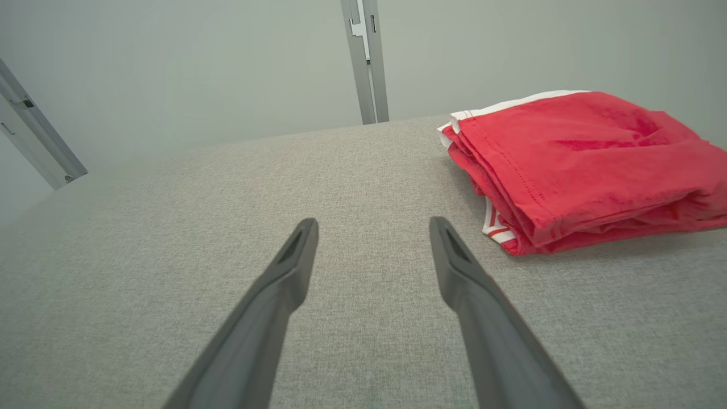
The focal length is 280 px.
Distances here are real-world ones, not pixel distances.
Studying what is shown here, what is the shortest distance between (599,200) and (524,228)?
4.5 cm

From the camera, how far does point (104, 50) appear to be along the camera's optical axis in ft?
2.282

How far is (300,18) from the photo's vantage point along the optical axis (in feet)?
2.083

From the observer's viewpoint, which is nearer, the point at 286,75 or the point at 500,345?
the point at 500,345

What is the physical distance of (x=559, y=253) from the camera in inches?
7.96

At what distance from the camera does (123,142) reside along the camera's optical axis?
85.5cm

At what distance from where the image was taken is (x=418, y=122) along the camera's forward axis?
1.411 feet

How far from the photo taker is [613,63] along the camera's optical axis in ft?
2.104

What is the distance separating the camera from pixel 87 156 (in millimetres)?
892

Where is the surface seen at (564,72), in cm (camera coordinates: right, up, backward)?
(48.6, 31.5, -66.3)

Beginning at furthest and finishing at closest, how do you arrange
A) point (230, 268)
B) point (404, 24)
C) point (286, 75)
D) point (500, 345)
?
point (286, 75) → point (404, 24) → point (230, 268) → point (500, 345)

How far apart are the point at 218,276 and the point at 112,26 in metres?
0.819

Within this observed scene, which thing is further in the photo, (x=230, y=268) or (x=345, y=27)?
(x=345, y=27)

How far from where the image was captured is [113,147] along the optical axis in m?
0.870

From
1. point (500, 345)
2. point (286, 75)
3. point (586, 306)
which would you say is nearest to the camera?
point (500, 345)

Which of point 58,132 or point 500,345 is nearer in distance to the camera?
point 500,345

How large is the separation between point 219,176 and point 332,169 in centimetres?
16.2

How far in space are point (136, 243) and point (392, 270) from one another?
27.3cm

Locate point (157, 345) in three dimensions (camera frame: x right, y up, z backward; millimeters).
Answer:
(-151, -104, -203)

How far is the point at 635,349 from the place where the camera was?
0.494 feet

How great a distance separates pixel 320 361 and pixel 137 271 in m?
0.206

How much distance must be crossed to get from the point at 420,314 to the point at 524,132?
0.167 metres

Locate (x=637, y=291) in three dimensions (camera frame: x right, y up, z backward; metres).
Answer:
(0.175, -0.056, -0.173)
